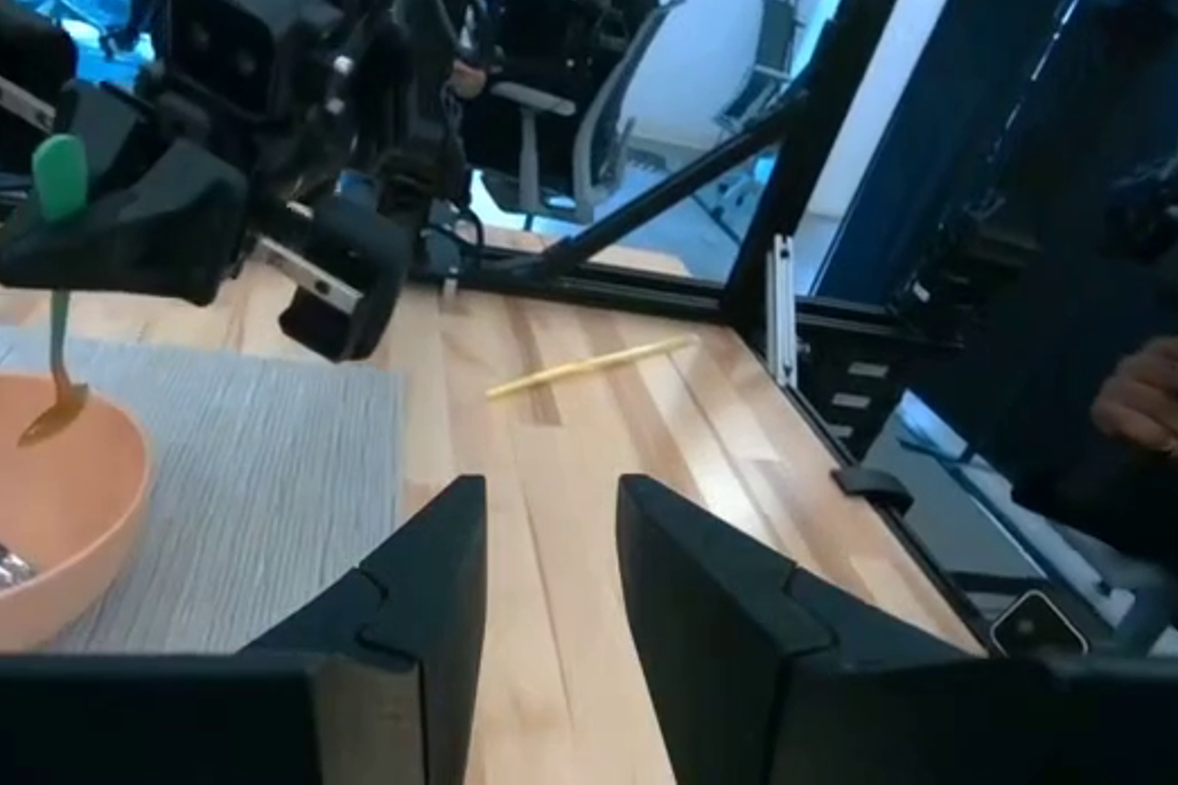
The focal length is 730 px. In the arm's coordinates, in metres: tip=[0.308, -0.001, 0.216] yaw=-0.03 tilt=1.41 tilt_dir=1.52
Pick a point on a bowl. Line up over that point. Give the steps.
Bowl: pixel (104, 481)
Spot straight below the gripper: below the image
Offset right in the image: about -0.170 m
Offset up in the image: about 0.187 m
Image right, in the arm's axes = (cos(yaw), sin(yaw)) = (cos(-0.03), sin(-0.03)) = (1.000, -0.030)
Image up, in the arm's axes = (-sin(yaw), cos(yaw)) = (0.030, 1.000)
Move = offset right * image right + offset up * image up = -0.170 * (1.000, -0.030) + 0.187 * (0.030, 1.000) = (-0.164, 0.192) m
Target = tip + move = (0.308, -0.001) + (-0.164, 0.192) = (0.144, 0.191) m
Distance to move = sqrt((-0.164)^2 + 0.192^2) = 0.253 m
Lined up to begin with (within 0.02 m)? 0.253 >= 0.02, so no
